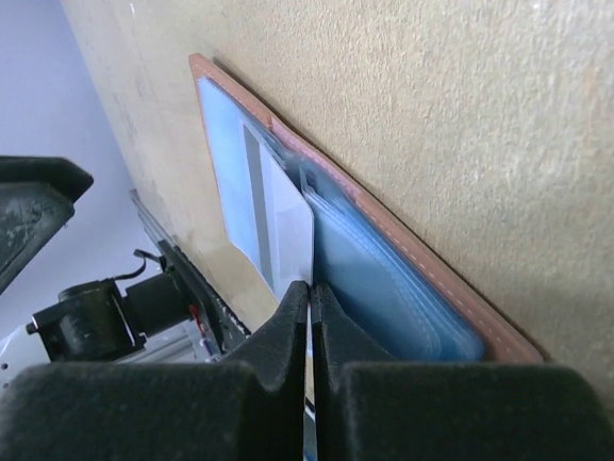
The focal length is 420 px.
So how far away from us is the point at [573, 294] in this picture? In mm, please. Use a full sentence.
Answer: Measured from the camera, the point at [573, 294] is 68 mm away.
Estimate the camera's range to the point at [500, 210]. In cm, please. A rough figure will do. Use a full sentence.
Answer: The distance from the camera to the point at [500, 210] is 7 cm.
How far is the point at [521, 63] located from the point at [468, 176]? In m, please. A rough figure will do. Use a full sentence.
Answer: The straight-line distance between the point at [521, 63] and the point at [468, 176] is 0.02 m.
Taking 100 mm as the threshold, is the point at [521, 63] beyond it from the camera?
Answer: nope
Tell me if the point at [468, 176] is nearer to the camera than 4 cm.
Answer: nope
